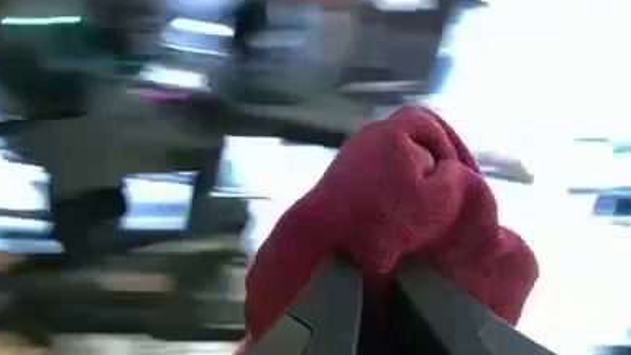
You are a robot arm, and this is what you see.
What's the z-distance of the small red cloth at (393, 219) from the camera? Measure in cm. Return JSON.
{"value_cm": 9.4}
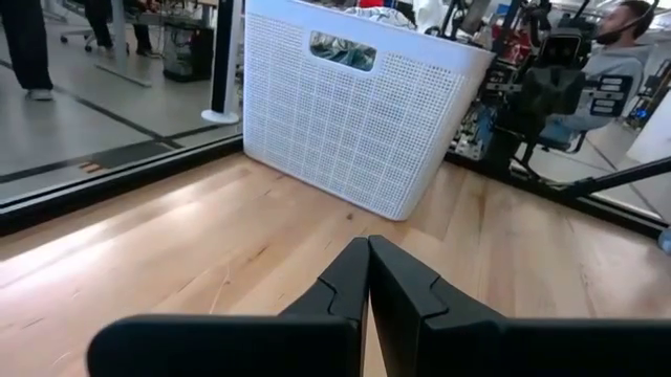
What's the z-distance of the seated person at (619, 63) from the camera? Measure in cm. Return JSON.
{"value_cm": 45.3}
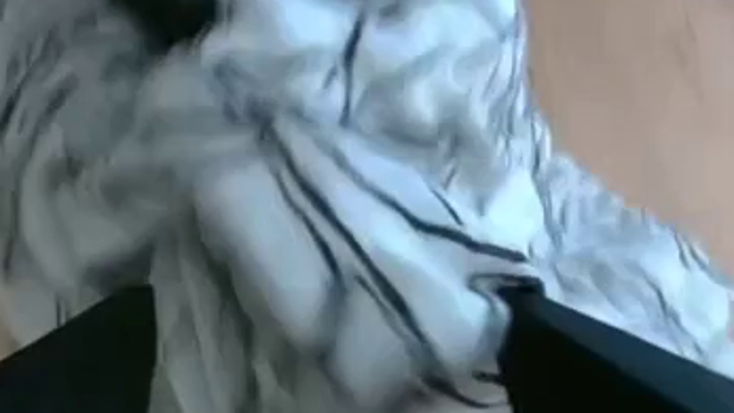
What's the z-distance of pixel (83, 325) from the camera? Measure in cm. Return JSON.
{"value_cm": 8.3}
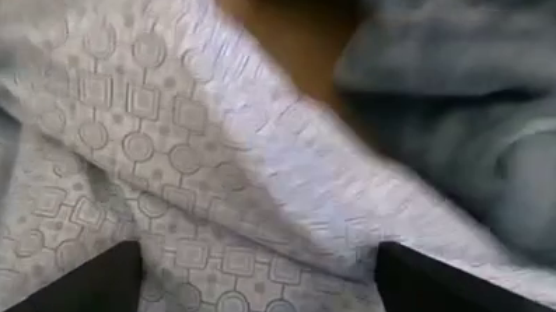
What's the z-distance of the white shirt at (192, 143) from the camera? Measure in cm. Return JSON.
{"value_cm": 11.0}
